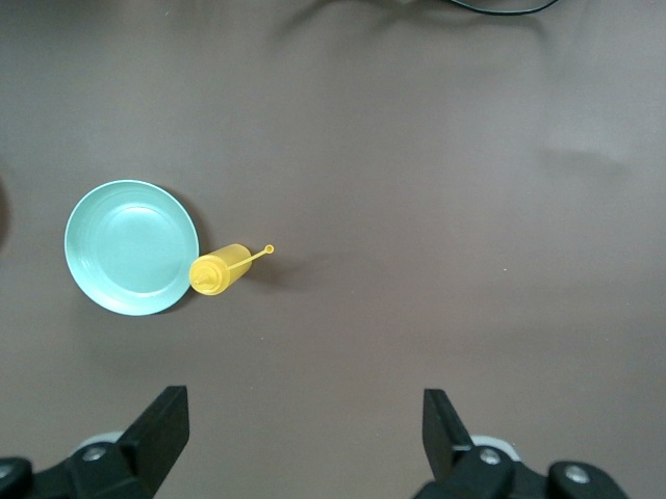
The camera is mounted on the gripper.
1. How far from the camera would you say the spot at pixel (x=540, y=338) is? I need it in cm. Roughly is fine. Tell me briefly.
Seen from the camera, the spot at pixel (x=540, y=338) lies at a depth of 61 cm.
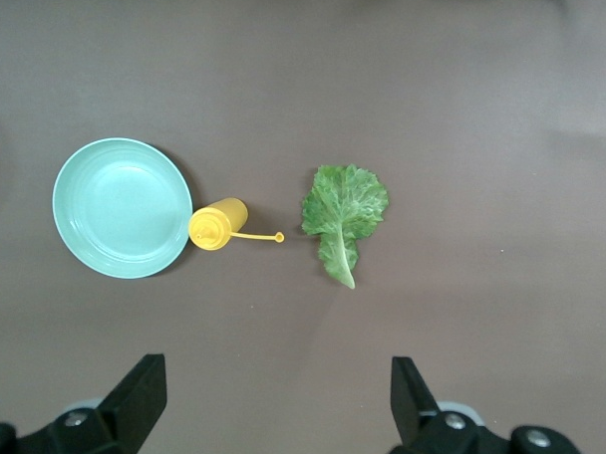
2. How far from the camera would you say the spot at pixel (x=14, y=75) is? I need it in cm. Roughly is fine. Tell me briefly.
Seen from the camera, the spot at pixel (x=14, y=75) lies at a depth of 54 cm.
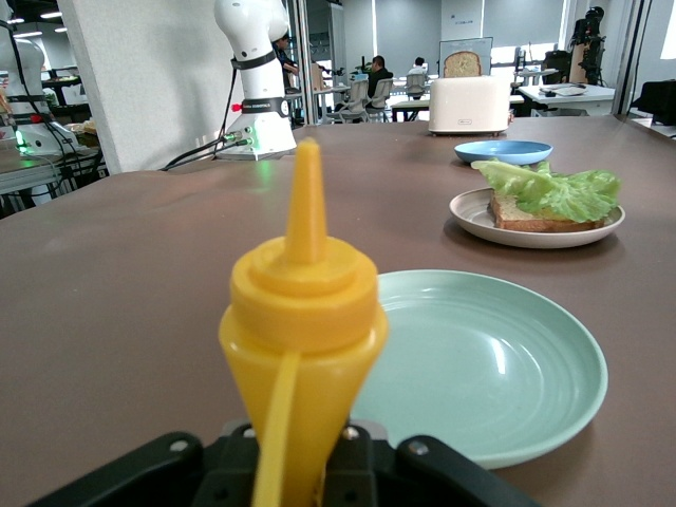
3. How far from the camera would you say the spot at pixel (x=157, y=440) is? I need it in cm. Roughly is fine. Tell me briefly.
Seen from the camera, the spot at pixel (x=157, y=440) lies at a depth of 11 cm.
